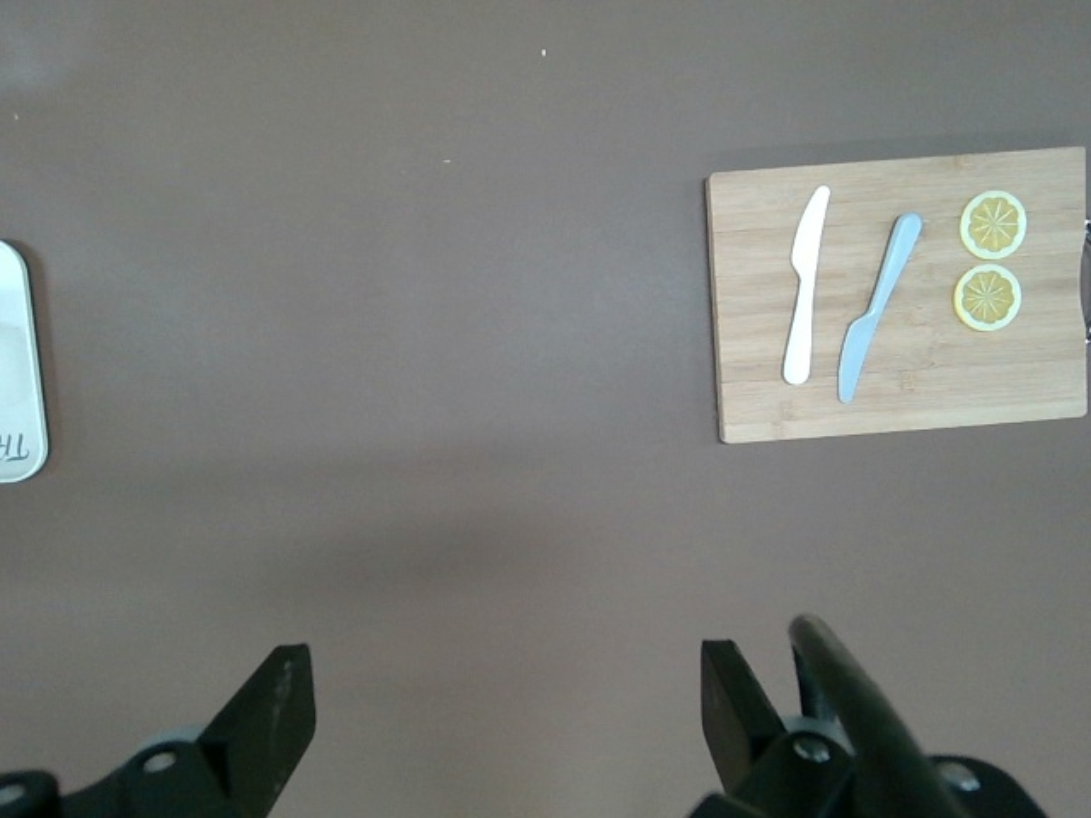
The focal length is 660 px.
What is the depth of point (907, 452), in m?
0.603
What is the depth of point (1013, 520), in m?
0.608
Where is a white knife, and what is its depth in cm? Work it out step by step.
Location: (808, 234)
Opposite edges: (792, 384), (814, 193)
Apparent size = sqrt((814 - 792)^2 + (384 - 193)^2) = 192 px
Physical size: about 16.9 cm
Depth = focal length * physical size / apparent size = 660 * 16.9 / 192 = 58.1 cm
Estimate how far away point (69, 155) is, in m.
0.582
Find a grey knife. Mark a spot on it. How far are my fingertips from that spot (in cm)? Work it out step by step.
Where the fingertips would meet: at (506, 651), depth: about 16.4 cm
Grey knife: at (907, 229), depth: about 57.6 cm
Ahead = object depth - fingertip depth = 57.6 - 16.4 = 41.2 cm
Right of the fingertips: about 32.6 cm
Down from the fingertips: about -22.1 cm
Total distance = sqrt(ahead^2 + right^2 + down^2) = sqrt(41.2^2 + 32.6^2 + (-22.1)^2) = 57.0 cm
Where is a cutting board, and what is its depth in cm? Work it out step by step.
Location: (938, 374)
Opposite edges: (893, 161), (912, 428)
Apparent size = sqrt((912 - 893)^2 + (428 - 161)^2) = 268 px
Physical size: about 23.7 cm
Depth = focal length * physical size / apparent size = 660 * 23.7 / 268 = 58.4 cm
